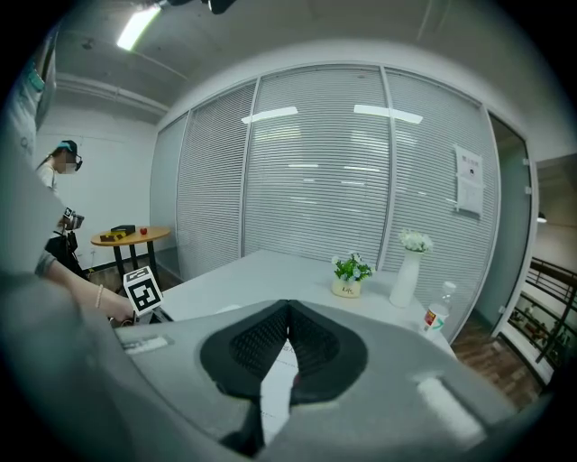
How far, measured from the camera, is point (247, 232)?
115.6cm

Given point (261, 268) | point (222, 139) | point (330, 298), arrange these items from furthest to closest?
point (222, 139), point (261, 268), point (330, 298)

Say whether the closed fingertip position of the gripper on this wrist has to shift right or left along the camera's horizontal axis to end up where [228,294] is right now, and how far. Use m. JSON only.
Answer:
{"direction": "left", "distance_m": 0.227}

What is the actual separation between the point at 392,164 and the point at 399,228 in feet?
1.409

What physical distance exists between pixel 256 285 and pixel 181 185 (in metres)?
1.697

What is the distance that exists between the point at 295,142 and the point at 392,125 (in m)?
0.728

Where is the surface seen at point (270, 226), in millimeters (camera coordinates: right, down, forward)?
(-154, -38, 1076)

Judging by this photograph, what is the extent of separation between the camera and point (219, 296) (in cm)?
44.9

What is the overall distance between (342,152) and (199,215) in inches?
59.04

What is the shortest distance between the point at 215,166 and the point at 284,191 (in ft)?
2.691

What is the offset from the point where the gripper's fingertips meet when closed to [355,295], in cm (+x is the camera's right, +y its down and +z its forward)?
(28.8, 22.1, 40.2)

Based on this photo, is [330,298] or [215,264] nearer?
[330,298]

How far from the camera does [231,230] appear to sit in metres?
1.208

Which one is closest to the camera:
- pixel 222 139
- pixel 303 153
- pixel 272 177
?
pixel 303 153

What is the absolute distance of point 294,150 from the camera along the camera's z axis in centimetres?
94.1

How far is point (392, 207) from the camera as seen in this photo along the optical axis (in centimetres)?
74.6

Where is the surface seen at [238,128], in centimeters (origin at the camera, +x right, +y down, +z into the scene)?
(-48.4, -97.4, 106.7)

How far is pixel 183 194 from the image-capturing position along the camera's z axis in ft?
4.623

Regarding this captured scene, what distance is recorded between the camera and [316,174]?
0.913m

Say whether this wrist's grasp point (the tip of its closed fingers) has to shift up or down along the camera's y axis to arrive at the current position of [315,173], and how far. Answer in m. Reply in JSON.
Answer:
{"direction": "up", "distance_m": 0.461}

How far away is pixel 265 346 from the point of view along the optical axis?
0.236 ft

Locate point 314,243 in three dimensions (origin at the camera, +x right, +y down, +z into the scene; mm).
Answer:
(182, 91, 977)

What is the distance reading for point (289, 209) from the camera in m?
1.007

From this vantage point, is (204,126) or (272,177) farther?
(204,126)

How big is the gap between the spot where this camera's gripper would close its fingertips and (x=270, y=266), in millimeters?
702

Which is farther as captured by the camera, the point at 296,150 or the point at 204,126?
the point at 204,126

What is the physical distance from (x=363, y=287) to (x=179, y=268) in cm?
224.5
